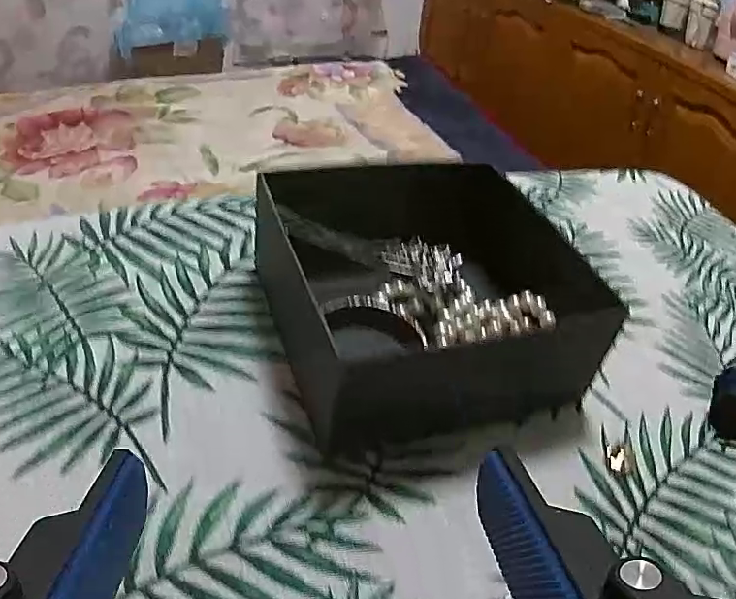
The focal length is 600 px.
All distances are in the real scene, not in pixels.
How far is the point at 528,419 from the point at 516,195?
113 mm

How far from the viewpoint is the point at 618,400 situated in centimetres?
27.1

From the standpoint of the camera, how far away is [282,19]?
196.5cm

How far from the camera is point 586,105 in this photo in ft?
5.175

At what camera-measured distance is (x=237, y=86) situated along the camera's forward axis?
4.135 feet

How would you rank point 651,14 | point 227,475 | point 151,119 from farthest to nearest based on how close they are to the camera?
point 651,14
point 151,119
point 227,475

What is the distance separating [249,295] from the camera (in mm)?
292

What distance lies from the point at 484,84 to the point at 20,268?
1932 mm

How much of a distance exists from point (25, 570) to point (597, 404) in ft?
0.830

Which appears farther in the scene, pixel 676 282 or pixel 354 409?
pixel 676 282

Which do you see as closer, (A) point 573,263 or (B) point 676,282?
(A) point 573,263

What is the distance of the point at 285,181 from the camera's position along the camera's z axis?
0.916 ft

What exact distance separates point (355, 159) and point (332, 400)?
89.4cm

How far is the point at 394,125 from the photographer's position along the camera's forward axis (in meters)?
1.213

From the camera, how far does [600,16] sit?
1504 millimetres

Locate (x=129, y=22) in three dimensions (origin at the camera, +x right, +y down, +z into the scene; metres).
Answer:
(-0.776, -0.928, 1.720)

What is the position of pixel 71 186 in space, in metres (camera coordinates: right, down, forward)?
(-0.483, -0.187, 0.880)

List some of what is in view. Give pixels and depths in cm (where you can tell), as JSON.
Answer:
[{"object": "floral bedspread", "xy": [120, 140], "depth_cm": 102.7}, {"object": "silver bead necklace", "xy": [469, 311]}]
